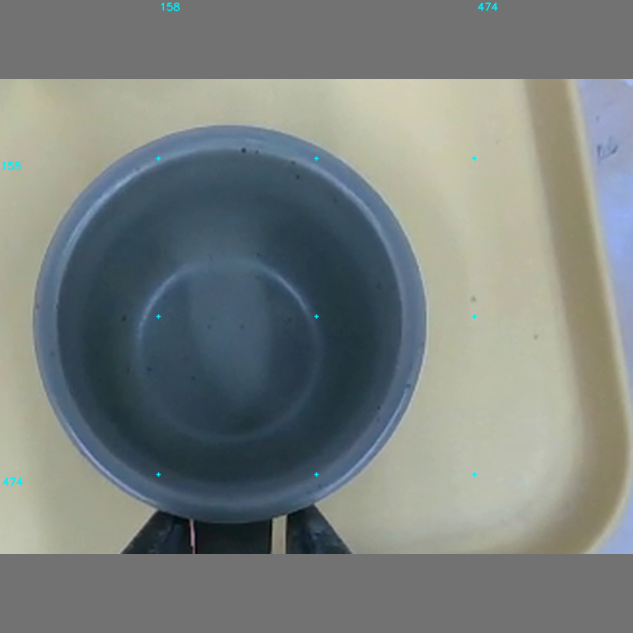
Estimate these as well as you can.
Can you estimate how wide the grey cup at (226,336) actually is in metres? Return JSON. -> {"estimate_m": 0.067}
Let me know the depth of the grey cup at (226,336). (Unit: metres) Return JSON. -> {"estimate_m": 0.151}
